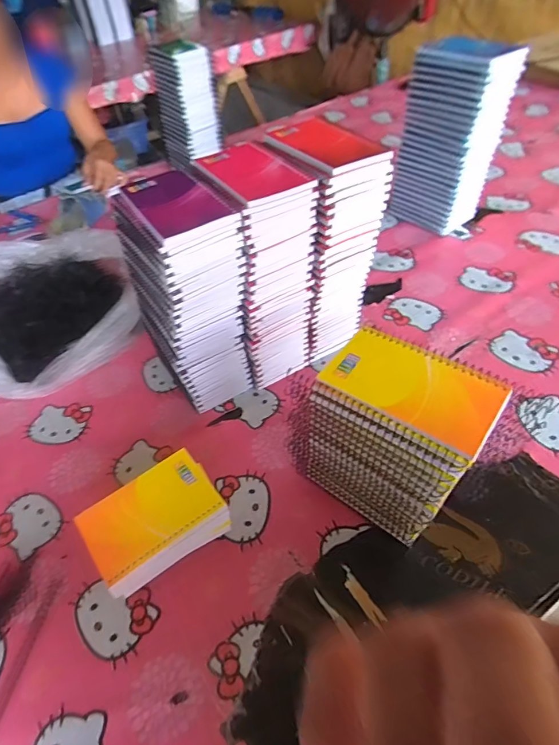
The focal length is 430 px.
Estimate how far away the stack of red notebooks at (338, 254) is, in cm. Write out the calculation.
Edge pixels: (293, 122), (341, 348)
True size ≈ 31.7 cm
Apparent size = √((341 − 293)² + (348 − 122)²) = 231 px
Depth = focal length × true size ÷ apparent size = 430 × 31.7 ÷ 231 = 59.0 cm
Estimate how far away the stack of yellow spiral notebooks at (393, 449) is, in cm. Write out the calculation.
Edge pixels: (445, 357), (346, 505)
True size ≈ 17.6 cm
Apparent size = √((445 − 346)² + (505 − 357)²) = 178 px
Depth = focal length × true size ÷ apparent size = 430 × 17.6 ÷ 178 = 42.5 cm
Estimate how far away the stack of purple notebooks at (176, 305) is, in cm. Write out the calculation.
Edge pixels: (165, 171), (232, 398)
True size ≈ 29.5 cm
Apparent size = √((232 − 165)² + (398 − 171)²) = 237 px
Depth = focal length × true size ÷ apparent size = 430 × 29.5 ÷ 237 = 53.5 cm
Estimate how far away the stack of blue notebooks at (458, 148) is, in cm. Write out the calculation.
Edge pixels: (478, 38), (415, 225)
True size ≈ 35.4 cm
Apparent size = √((478 − 415)² + (225 − 38)²) = 197 px
Depth = focal length × true size ÷ apparent size = 430 × 35.4 ÷ 197 = 77.3 cm
